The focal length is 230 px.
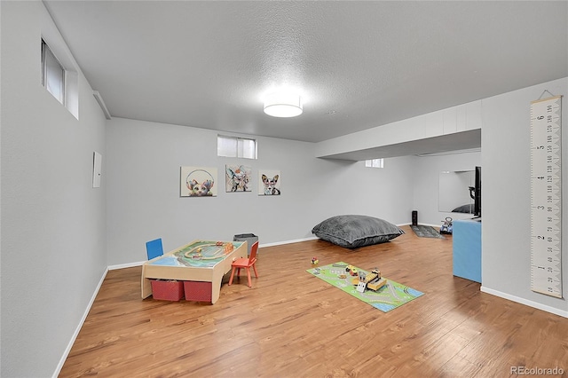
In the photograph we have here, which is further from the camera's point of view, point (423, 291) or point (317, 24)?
point (423, 291)

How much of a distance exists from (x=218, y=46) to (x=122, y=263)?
394cm

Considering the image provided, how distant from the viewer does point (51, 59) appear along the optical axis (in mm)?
1953

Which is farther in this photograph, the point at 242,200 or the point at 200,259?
the point at 242,200

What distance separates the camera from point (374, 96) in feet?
9.71

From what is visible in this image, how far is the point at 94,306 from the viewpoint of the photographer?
264cm

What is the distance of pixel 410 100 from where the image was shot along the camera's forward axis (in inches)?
121

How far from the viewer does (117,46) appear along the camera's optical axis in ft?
6.31

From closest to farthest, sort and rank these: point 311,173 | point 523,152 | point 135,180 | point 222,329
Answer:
point 222,329 < point 523,152 < point 135,180 < point 311,173

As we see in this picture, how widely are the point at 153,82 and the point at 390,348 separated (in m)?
3.62

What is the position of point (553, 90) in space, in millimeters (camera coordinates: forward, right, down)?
(2502, 2989, -1098)

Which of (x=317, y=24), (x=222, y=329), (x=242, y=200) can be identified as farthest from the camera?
(x=242, y=200)

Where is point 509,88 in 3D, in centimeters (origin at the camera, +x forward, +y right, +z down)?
(270, 270, -120)

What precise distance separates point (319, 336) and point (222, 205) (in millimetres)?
3349

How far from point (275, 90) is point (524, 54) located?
92.9 inches

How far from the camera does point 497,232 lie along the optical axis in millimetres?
2904

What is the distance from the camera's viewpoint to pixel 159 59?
2111 millimetres

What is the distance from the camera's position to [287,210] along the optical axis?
5.68 m

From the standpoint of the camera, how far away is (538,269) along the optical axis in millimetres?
2588

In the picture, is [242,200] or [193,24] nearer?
[193,24]

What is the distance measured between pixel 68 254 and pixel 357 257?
4.31 m

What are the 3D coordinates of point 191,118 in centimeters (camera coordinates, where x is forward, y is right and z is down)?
(396, -163, -124)

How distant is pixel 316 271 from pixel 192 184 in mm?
2896
